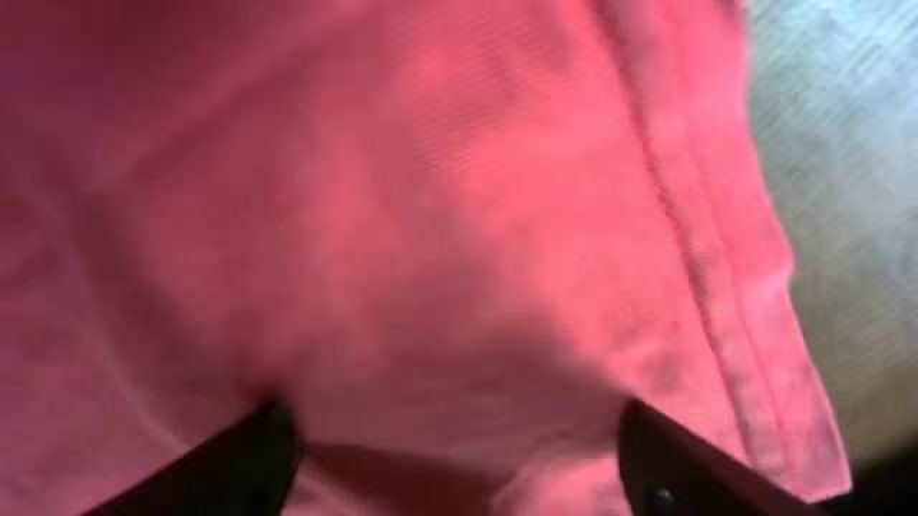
Query: Should the robot shift its gripper right or left to close the space between the gripper and the stitched hem at (717, 288)?
Result: right
Query: Keeping the stitched hem at (717, 288) where it is, which way must the shirt at (432, 215) be moved to reach it, right or left?
Result: right
